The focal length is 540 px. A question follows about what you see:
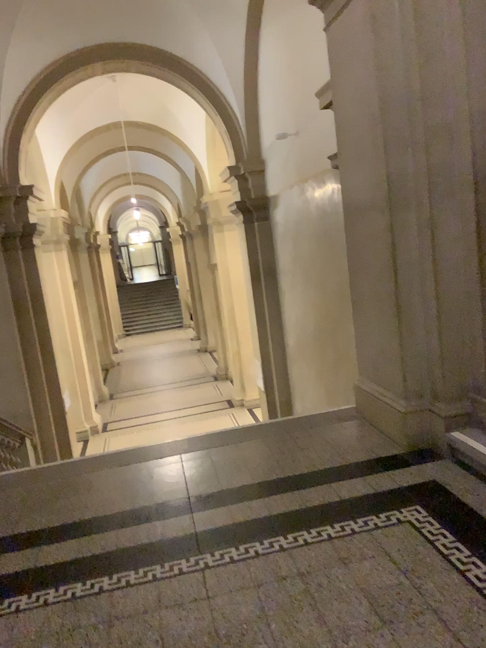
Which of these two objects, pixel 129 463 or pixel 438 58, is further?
pixel 129 463

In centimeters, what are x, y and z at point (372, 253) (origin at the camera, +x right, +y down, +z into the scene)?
(85, -46, 356)

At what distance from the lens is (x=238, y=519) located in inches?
112

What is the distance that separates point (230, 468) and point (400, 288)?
5.15 feet

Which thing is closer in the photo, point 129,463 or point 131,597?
point 131,597

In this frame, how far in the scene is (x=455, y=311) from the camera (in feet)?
10.4

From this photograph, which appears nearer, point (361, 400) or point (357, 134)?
point (357, 134)

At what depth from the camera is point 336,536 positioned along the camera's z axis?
8.40 feet

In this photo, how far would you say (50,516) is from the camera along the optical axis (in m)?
3.12

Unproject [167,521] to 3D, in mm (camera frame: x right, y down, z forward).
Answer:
(-416, 1078, 2918)

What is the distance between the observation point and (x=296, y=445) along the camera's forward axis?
3730 millimetres

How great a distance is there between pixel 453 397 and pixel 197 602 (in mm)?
1899

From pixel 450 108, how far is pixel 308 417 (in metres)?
2.43

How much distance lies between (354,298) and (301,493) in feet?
4.89

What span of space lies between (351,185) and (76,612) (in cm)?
287

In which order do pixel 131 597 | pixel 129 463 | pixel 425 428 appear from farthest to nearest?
1. pixel 129 463
2. pixel 425 428
3. pixel 131 597

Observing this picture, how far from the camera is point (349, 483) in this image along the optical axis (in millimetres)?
3086

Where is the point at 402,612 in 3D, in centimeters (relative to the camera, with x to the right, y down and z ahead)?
(59, 108, 201)

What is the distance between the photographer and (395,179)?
3.26 meters

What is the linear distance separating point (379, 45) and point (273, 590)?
2.92 meters

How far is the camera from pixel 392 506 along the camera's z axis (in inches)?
109

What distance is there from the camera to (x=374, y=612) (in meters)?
2.03

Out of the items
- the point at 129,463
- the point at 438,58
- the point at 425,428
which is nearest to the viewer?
the point at 438,58
